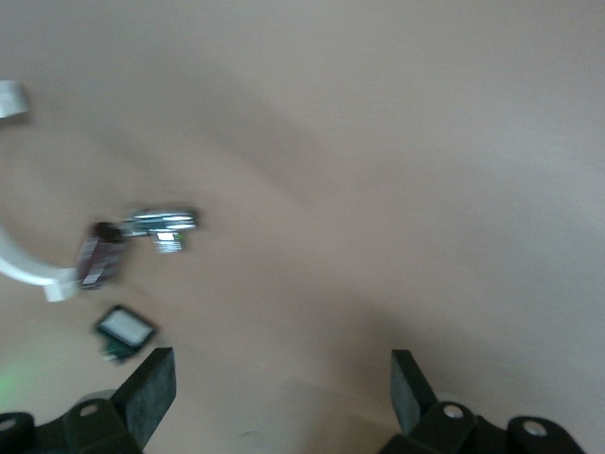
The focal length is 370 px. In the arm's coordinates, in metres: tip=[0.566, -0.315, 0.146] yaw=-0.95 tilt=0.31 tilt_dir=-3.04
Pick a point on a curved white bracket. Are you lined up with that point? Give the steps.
Curved white bracket: pixel (22, 267)
Spot straight below the gripper: (321, 241)
Offset right in the picture: about -0.294 m
Offset up in the picture: about -0.038 m
Picture right, in the arm's axes = (cos(yaw), sin(yaw)) = (cos(-0.95), sin(-0.95)) = (0.582, -0.813)
Picture up, in the arm's axes = (-sin(yaw), cos(yaw)) = (0.813, 0.582)
Move = offset right * picture right + offset up * picture up = -0.294 * (0.582, -0.813) + (-0.038) * (0.813, 0.582) = (-0.202, 0.217) m
Goal = tip + move = (0.566, -0.315) + (-0.202, 0.217) = (0.364, -0.098) m
Distance to move = sqrt((-0.202)^2 + 0.217^2) = 0.296 m
Lined up (within 0.02 m)? 0.296 >= 0.02, so no
